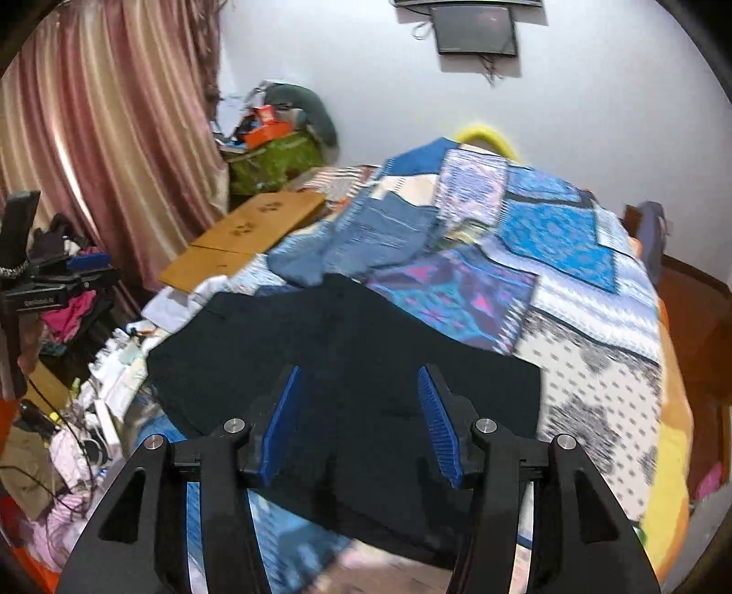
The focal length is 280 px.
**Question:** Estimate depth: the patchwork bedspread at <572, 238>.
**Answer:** 40.1 centimeters

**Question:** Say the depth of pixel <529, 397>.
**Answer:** 21.1 centimeters

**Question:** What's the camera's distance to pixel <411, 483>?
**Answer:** 16.7 centimeters

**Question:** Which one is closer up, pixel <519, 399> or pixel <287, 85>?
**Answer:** pixel <519, 399>

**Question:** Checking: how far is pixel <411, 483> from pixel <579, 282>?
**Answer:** 37.5 centimeters

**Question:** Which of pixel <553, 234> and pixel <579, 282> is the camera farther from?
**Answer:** pixel <553, 234>

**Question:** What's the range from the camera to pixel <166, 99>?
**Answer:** 104.3 centimeters

